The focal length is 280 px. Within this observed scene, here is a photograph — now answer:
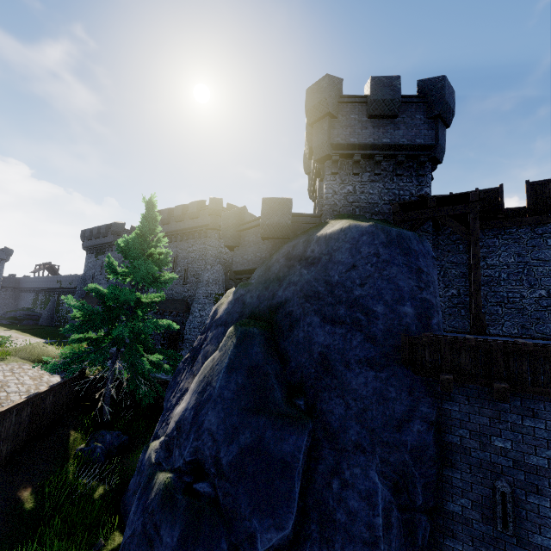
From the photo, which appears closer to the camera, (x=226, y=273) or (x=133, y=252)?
(x=133, y=252)

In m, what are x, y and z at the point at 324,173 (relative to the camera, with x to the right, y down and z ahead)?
(2.41, -5.06, 13.67)

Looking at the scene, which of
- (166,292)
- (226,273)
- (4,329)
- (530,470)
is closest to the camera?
(530,470)

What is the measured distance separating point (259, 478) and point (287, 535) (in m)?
1.16

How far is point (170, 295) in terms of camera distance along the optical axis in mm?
31203

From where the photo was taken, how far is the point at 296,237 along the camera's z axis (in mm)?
12094

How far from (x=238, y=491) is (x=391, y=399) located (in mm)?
4203

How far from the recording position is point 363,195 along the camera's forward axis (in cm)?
1299

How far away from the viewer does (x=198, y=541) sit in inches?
233

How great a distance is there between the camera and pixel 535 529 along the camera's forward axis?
5.63 metres

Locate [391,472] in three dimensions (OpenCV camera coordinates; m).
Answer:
(2.71, 4.60, 6.44)

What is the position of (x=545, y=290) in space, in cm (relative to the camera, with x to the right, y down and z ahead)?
(1091, 61, 1113)

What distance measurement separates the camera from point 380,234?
925 cm

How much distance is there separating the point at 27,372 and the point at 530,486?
19.6m

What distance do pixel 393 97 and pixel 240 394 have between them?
45.3 ft

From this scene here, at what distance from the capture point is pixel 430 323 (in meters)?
7.95

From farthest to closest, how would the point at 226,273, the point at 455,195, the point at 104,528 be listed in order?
the point at 226,273
the point at 455,195
the point at 104,528

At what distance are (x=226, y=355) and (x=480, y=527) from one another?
7.07m

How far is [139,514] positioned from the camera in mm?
6922

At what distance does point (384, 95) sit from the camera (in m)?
12.5

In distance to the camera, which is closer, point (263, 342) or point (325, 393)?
point (325, 393)

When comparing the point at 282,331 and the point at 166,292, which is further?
the point at 166,292

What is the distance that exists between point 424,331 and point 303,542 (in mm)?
5803
